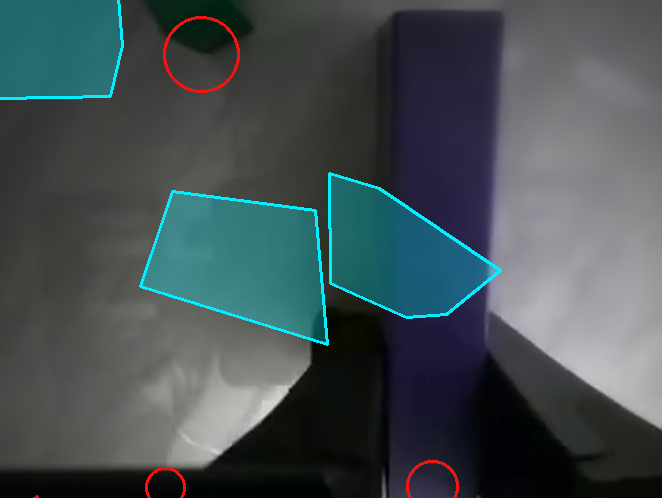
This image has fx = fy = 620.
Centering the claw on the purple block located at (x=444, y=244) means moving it 0.1 cm right and 2.8 cm up.
